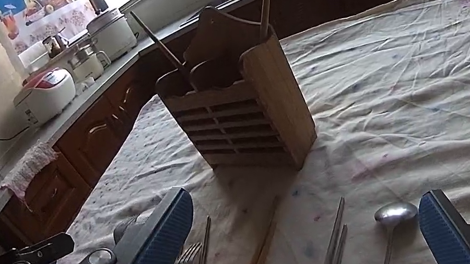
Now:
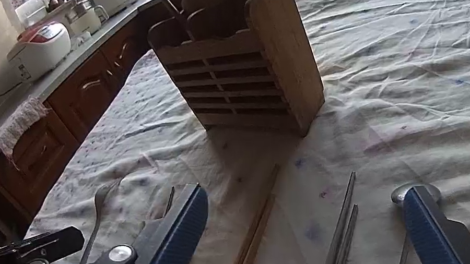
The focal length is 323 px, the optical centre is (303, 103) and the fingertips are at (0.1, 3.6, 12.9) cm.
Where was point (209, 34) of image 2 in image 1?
[209, 85]
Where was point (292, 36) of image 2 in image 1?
[283, 83]
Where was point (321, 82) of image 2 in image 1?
[312, 120]
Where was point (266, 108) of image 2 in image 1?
[264, 147]
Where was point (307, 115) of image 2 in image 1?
[301, 151]
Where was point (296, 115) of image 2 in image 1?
[291, 151]
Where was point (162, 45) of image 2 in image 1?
[169, 95]
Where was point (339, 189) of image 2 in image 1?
[331, 213]
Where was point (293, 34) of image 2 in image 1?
[284, 81]
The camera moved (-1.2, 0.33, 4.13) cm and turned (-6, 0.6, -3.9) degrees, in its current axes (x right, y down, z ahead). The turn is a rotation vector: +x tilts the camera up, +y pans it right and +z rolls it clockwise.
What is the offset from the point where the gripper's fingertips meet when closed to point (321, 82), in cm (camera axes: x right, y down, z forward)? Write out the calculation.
In image 1: (312, 120)
Lens distortion: small
Without the rotation = (312, 120) rotated by (6, -0.6, 3.9) degrees = (309, 87)
Parallax in x = 309 − 321 = -12 px
Pixels from centre = 309 − 303 = 6 px
Depth = (focal length × move right − pixels from centre × move ahead) / parallax = (323 × (-1.2) − 6 × 4.13) / (-12) = (-387.6 − 24.78) / (-12) = -412.38 / (-12) = 34.4 cm
Right of the camera = (x − centre x) × depth / focal length = (321 − 303) × 34.4 / 323 = 1.9 cm
Down from the camera = (y − centre y) × depth / focal length = (82 − 103) × 34.4 / 323 = -2.2 cm
Offset = (right, down, depth) − fingertips = (1.9, -2.2, 34.4) − (0.1, 3.6, 12.9) = (1.8, -5.8, 21.5) cm
Is that point where the fingertips would close? no
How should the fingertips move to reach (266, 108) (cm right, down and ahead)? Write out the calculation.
In image 1: (264, 147)
Lens distortion: small
Without the rotation = (264, 147) rotated by (6, -0.6, 3.9) degrees = (259, 110)
Parallax in x = 259 − 266 = -7 px, too small to triangulate
Estimated depth ≈ 30.5 cm
Right of the camera = (x − centre x) × depth / focal length = (266 − 303) × 30.5 / 323 = -3.5 cm
Down from the camera = (y − centre y) × depth / focal length = (108 − 103) × 30.5 / 323 = 0.5 cm
Offset = (right, down, depth) − fingertips = (-3.5, 0.5, 30.5) − (0.1, 3.6, 12.9) = (-3.6, -3.1, 17.6) cm
Is that point where the fingertips would close? no
